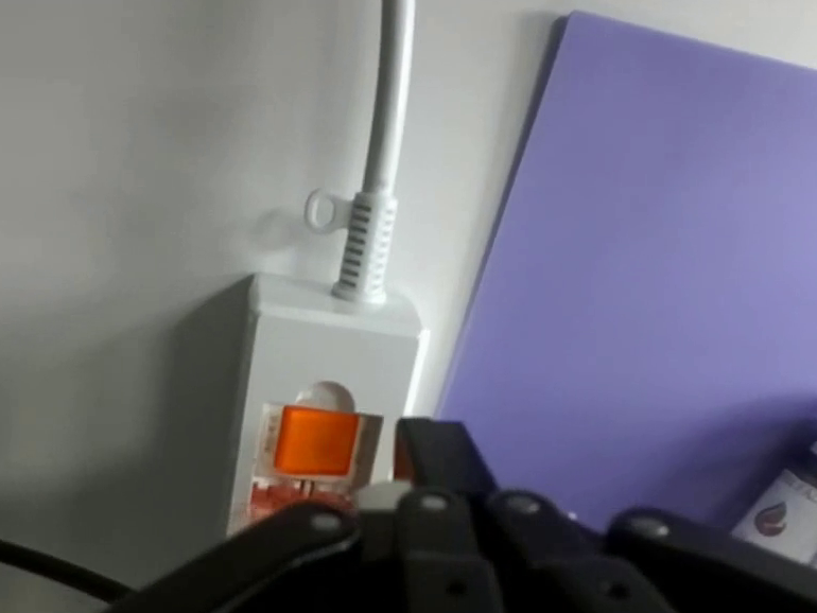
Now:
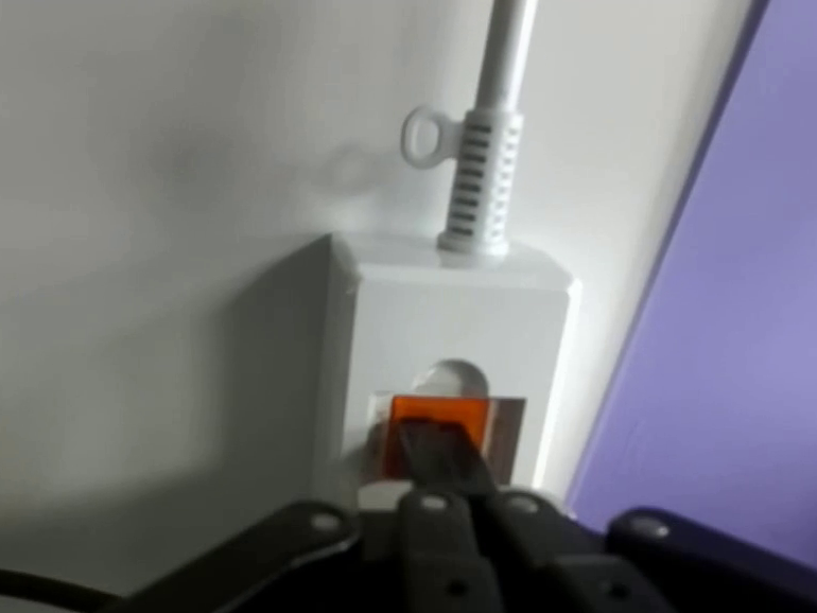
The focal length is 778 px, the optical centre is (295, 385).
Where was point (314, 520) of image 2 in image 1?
on the gripper
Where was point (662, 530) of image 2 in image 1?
on the gripper
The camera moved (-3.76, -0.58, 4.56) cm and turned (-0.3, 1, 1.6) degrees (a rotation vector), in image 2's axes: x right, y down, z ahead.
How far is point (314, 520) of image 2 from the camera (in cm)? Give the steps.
Same point in image 1: it moves with the camera, so can't triangulate
Estimated depth ~ 12.0 cm
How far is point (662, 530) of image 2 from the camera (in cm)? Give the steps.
Same point in image 1: it moves with the camera, so can't triangulate
Estimated depth ~ 11.9 cm
